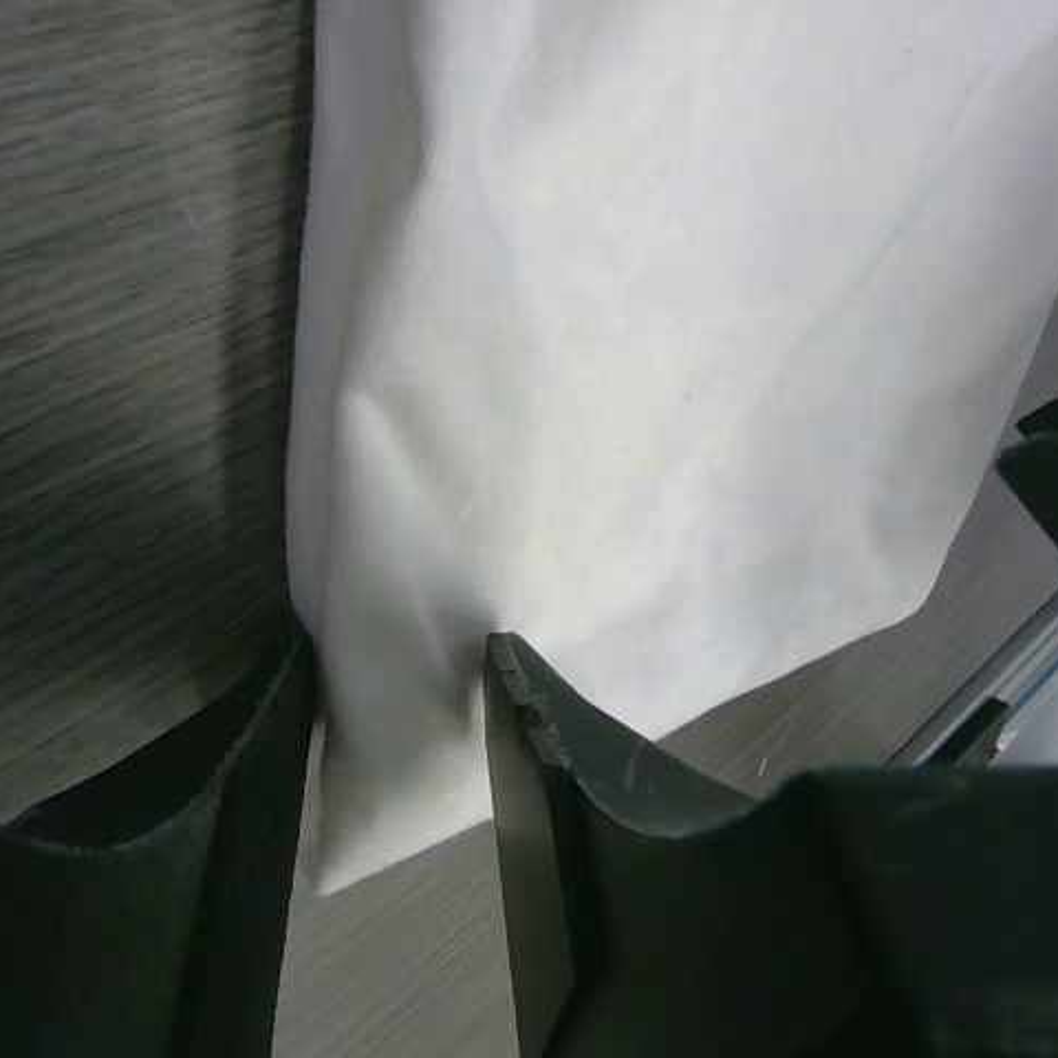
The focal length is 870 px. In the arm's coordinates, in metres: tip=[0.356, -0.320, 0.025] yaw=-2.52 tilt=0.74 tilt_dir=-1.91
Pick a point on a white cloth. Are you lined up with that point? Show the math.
White cloth: pixel (679, 285)
Going straight down, the gripper lands at: (401, 639)
Gap right in the picture: about 0.060 m
Gap up in the picture: about 0.053 m
Picture right, in the arm's axes = (cos(yaw), sin(yaw)) = (cos(-2.52), sin(-2.52)) = (-0.813, -0.582)
Picture up, in the arm's axes = (-sin(yaw), cos(yaw)) = (0.582, -0.813)
Move = gap right * picture right + gap up * picture up = 0.060 * (-0.813, -0.582) + 0.053 * (0.582, -0.813) = (-0.018, -0.078) m
Goal = tip + move = (0.356, -0.320) + (-0.018, -0.078) = (0.338, -0.398) m
Distance to move = sqrt((-0.018)^2 + (-0.078)^2) = 0.080 m
Lined up (within 0.02 m)? 0.080 >= 0.02, so no
